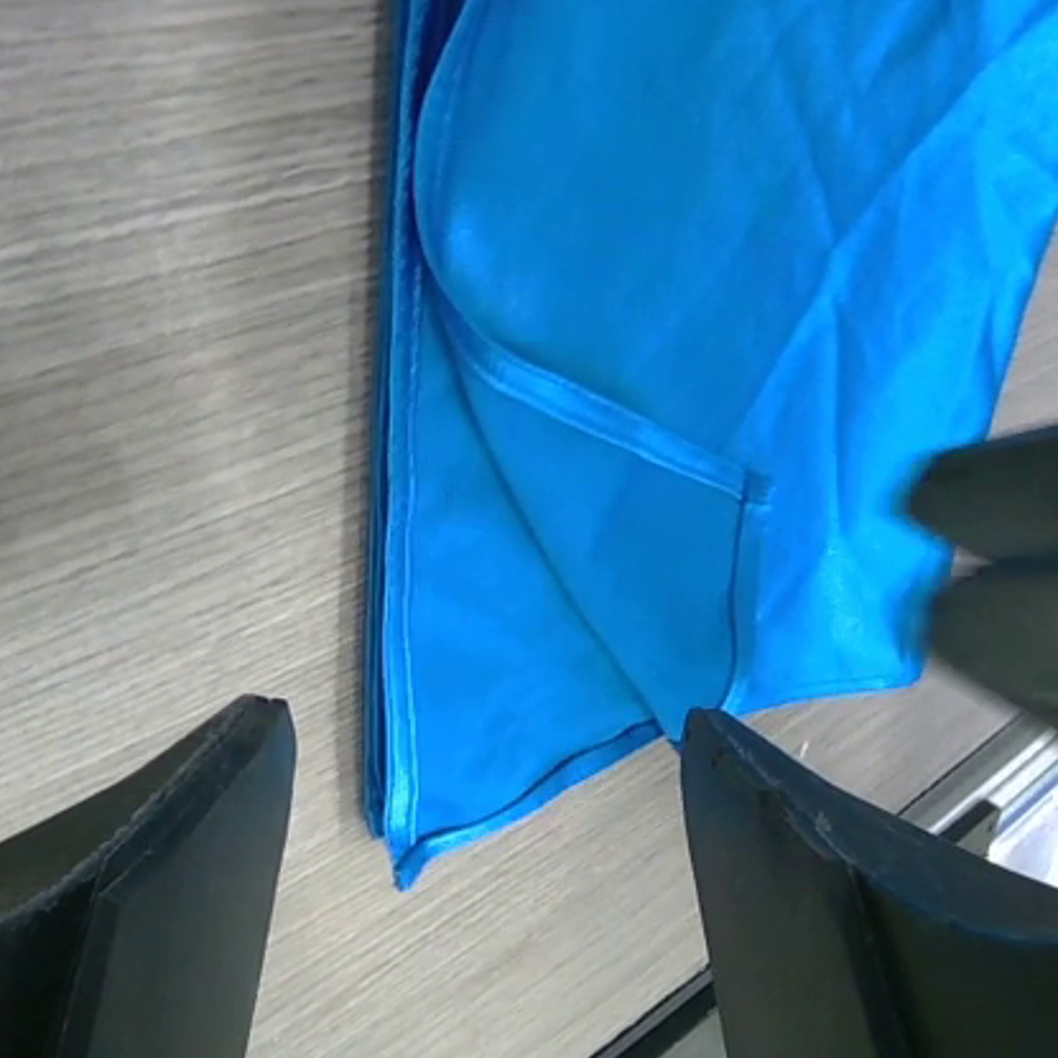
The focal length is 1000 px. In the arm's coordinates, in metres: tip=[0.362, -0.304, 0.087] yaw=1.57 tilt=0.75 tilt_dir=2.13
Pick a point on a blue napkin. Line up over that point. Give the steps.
Blue napkin: pixel (720, 228)
Spot straight below the gripper: (260, 547)
Offset right in the picture: about 0.123 m
Offset up in the picture: about 0.049 m
Picture right, in the arm's axes = (cos(yaw), sin(yaw)) = (cos(1.57), sin(1.57)) = (0.001, 1.000)
Picture up, in the arm's axes = (-sin(yaw), cos(yaw)) = (-1.000, 0.001)
Move = offset right * picture right + offset up * picture up = 0.123 * (0.001, 1.000) + 0.049 * (-1.000, 0.001) = (-0.049, 0.123) m
New position = tip + move = (0.362, -0.304) + (-0.049, 0.123) = (0.313, -0.181) m
Distance to move = sqrt((-0.049)^2 + 0.123^2) = 0.132 m
Already lined up (within 0.02 m)? 0.132 >= 0.02, so no
